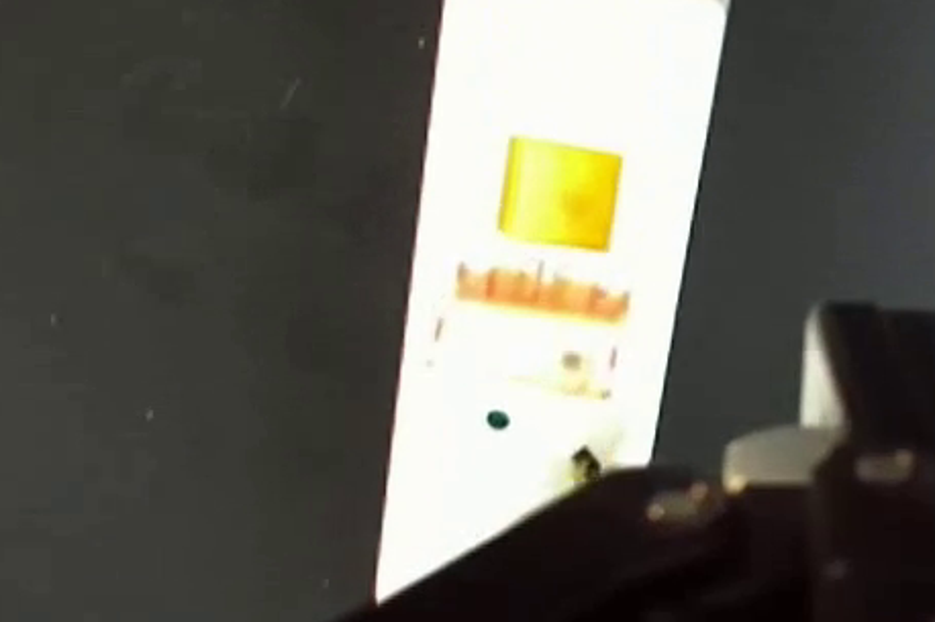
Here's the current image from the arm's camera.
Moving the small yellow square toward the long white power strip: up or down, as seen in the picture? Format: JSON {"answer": "up"}
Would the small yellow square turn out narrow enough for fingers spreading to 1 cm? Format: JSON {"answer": false}
